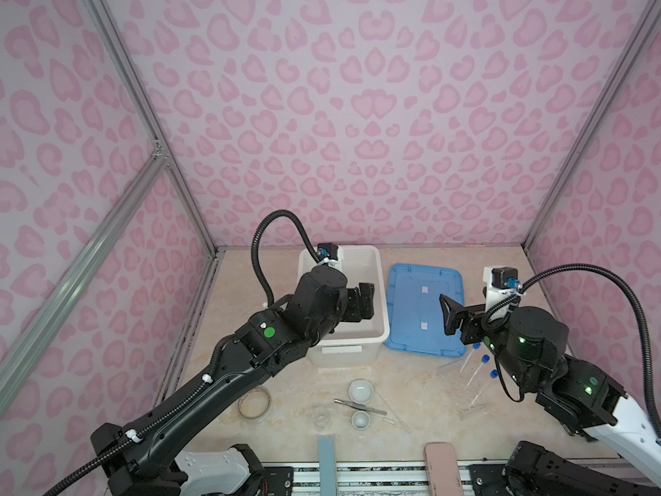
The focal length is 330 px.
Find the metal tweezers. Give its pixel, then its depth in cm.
(358, 405), 85.8 cm
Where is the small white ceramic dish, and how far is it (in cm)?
(361, 420), 83.2 cm
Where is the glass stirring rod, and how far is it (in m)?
(382, 397), 0.880 m
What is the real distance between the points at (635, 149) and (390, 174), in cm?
61.9
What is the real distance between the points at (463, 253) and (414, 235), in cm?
19.2
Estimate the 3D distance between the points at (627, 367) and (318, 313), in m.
0.84
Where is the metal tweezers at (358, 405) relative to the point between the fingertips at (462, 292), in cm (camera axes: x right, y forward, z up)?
-20.3, 20.3, -30.4
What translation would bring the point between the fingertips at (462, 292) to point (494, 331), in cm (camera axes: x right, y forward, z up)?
1.5, -11.1, -5.7
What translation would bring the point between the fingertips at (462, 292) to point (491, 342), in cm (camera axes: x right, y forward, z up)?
1.0, -11.5, -7.5
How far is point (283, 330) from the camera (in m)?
0.46
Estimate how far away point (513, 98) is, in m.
0.87
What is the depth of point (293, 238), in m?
1.24
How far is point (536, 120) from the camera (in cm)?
91.4
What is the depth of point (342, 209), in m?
1.15
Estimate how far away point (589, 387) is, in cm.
44.3
